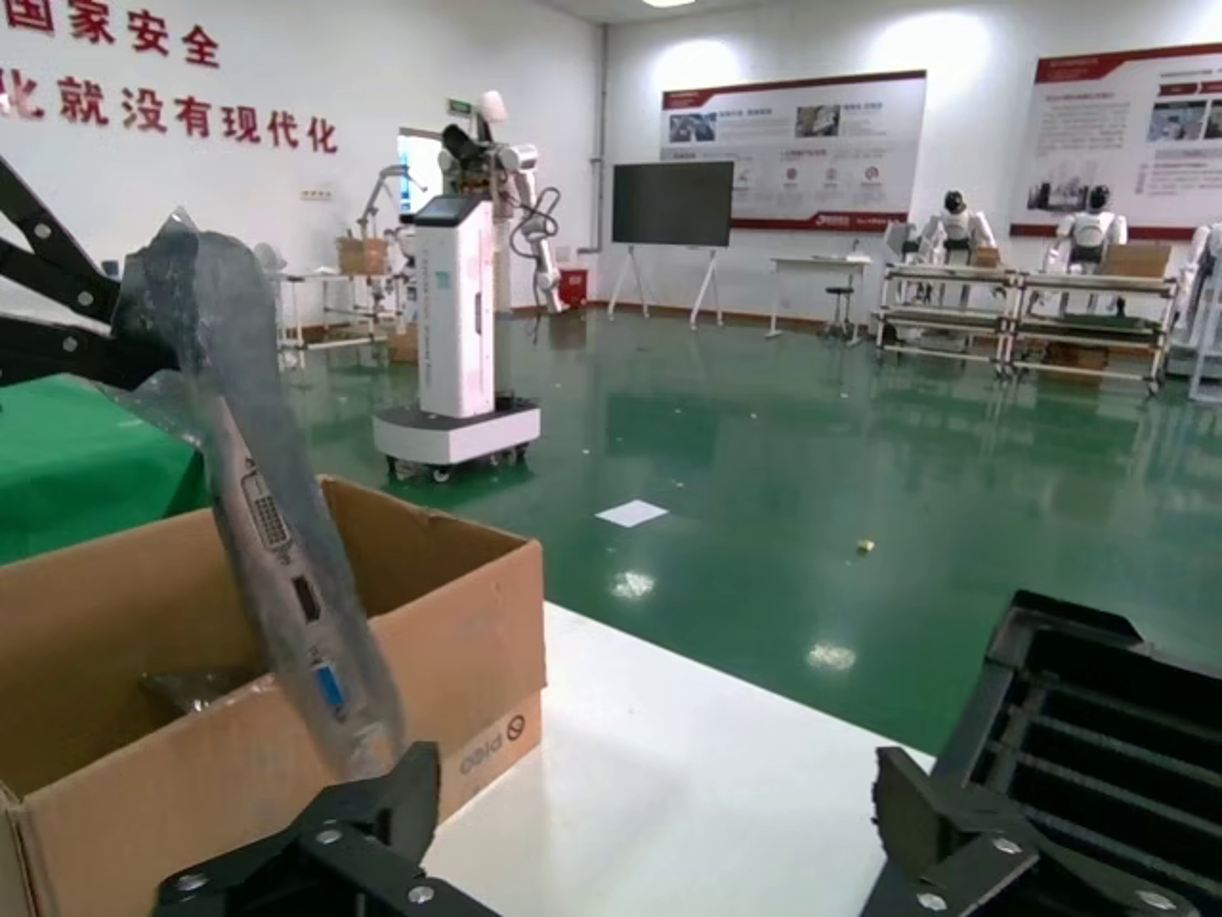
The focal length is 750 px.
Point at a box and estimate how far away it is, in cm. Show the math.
Location: (363, 256)
Opposite edges: (338, 255), (386, 255)
Apparent size = 386 - 338 = 48 px
Actual size ~ 36.2 cm
Depth = focal length * actual size / apparent size = 750 * 36.2 / 48 = 565.6 cm
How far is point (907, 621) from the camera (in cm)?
226.8
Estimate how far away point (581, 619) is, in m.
0.745
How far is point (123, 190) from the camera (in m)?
5.230
